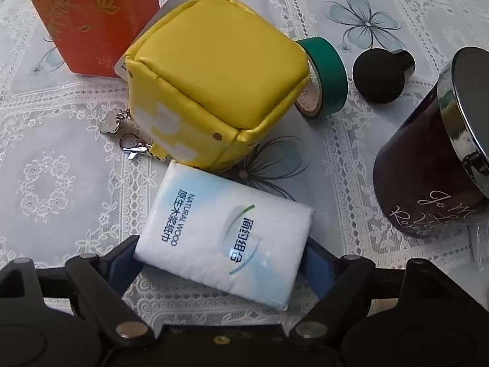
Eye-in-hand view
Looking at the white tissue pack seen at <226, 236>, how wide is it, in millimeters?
~45 millimeters
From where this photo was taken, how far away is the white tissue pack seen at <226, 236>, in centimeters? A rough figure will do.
~10 centimeters
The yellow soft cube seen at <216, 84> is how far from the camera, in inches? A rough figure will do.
~3 inches
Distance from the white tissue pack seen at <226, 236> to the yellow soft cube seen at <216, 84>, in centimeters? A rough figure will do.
~6 centimeters
